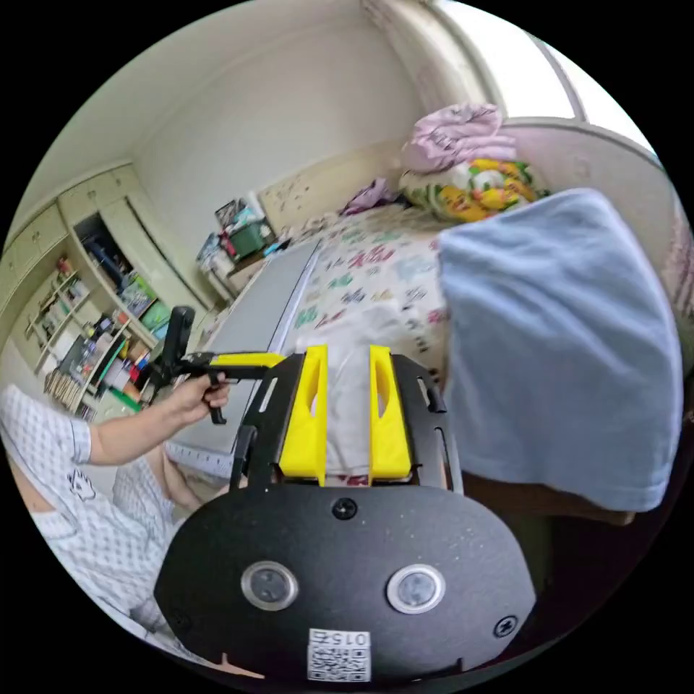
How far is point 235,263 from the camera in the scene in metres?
2.132

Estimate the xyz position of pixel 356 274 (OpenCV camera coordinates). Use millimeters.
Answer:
(34, -322, 814)

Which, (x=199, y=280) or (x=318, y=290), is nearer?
(x=318, y=290)

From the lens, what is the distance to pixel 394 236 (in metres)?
1.002

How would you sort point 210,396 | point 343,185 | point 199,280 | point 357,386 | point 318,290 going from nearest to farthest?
point 210,396
point 357,386
point 318,290
point 343,185
point 199,280

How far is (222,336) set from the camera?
2.986 feet

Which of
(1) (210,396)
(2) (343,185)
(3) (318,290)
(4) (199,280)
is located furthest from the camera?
(4) (199,280)

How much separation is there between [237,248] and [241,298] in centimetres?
129.0

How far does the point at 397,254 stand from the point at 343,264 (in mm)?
269

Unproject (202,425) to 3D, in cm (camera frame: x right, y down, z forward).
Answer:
(-47.2, 23.8, 53.1)

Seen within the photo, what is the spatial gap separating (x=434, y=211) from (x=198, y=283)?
309.1 cm

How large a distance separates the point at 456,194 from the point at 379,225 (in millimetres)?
637

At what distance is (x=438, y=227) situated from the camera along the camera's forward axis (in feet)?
3.032

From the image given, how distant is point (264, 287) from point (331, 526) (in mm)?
1311

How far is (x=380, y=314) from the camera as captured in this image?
499 millimetres

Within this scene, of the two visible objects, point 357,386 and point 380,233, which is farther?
point 380,233

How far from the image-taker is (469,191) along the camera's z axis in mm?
641

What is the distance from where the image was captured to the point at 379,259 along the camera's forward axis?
84.3 centimetres

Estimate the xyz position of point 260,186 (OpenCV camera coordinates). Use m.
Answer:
(-1.031, -1.924, 1.793)

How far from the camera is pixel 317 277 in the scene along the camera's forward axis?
0.948 metres

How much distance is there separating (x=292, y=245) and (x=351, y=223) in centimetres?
60.3

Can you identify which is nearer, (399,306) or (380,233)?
(399,306)

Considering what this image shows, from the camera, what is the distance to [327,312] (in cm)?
69.9
